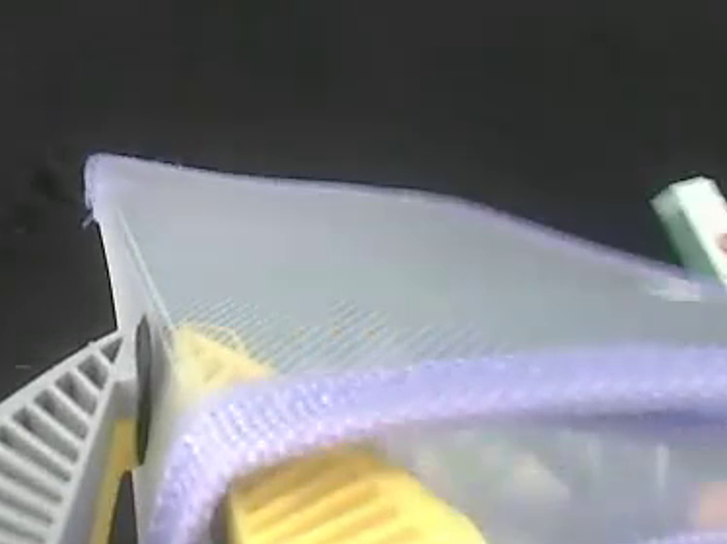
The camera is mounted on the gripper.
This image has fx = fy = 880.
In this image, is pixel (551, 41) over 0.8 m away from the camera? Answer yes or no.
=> no
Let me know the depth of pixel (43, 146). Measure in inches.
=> ~12.3 in
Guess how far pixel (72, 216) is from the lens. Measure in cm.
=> ~30.7 cm
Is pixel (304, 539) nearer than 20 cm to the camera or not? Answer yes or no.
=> yes
